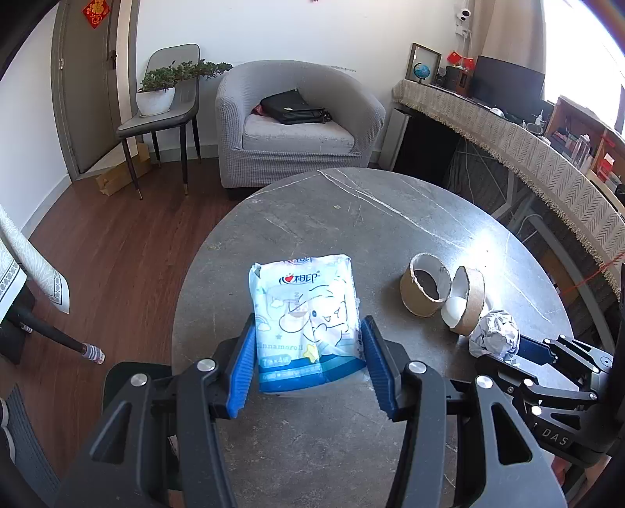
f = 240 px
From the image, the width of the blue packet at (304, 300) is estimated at 4.9 cm.
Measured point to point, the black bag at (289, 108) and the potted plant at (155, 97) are 69.1 cm apart.
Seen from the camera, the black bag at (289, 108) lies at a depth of 98.9 cm.
